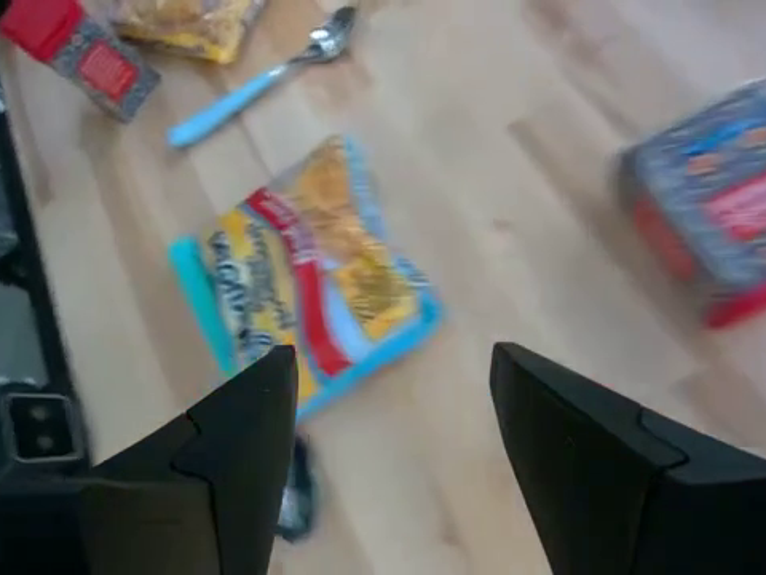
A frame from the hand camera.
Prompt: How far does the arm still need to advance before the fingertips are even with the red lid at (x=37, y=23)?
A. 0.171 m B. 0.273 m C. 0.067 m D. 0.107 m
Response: B

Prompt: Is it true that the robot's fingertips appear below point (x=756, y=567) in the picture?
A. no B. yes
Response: A

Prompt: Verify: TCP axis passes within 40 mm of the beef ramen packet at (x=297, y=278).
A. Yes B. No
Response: B

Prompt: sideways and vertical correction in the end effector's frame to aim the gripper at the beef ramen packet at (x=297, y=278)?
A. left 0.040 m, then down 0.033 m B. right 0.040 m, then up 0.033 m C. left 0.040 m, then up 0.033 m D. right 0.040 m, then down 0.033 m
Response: A

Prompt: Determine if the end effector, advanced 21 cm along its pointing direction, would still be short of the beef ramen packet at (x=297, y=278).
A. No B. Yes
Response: A

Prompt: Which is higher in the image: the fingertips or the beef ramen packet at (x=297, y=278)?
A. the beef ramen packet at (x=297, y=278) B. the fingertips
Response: A

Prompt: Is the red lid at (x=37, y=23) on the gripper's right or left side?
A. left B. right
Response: A

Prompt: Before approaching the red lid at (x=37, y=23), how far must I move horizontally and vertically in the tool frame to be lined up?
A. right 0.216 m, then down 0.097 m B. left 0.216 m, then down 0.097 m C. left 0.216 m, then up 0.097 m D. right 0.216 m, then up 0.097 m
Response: C

